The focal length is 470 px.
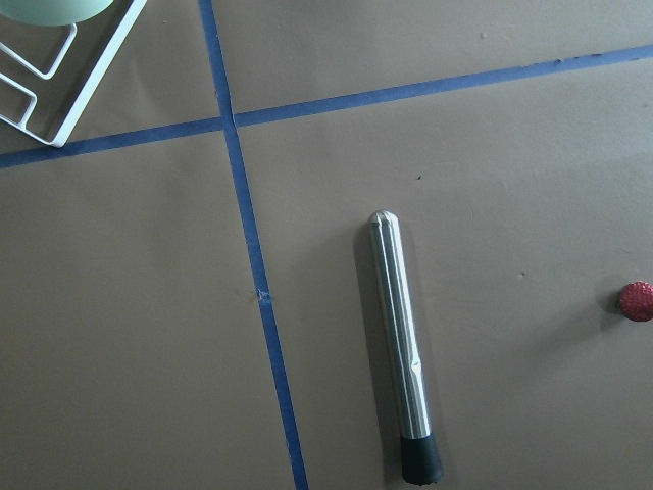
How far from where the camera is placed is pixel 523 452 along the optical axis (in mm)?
386

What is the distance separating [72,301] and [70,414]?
0.084 meters

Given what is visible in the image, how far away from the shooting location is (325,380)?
1.207 feet

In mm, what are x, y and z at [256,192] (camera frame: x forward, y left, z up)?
(357, 53, 42)

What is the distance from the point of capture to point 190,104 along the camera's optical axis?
0.349 meters

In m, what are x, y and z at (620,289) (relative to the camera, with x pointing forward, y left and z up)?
(0.388, -0.241, -0.034)

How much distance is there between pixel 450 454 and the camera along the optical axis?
38.0 centimetres

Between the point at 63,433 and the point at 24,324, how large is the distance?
0.086 m

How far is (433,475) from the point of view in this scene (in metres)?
0.357

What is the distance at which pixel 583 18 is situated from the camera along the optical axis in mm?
374

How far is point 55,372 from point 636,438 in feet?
1.528

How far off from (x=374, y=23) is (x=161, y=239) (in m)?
0.228

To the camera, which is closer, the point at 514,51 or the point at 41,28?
the point at 41,28

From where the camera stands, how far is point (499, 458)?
38.4 cm

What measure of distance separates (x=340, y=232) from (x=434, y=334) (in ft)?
0.361

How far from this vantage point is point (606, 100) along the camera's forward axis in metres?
0.379

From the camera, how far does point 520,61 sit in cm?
37.1

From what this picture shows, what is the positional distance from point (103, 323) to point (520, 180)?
1.107 ft

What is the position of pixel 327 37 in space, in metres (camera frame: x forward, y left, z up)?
(0.356, 0.000, 0.158)

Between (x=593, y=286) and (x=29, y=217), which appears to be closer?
(x=29, y=217)

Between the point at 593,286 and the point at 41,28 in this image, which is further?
the point at 593,286
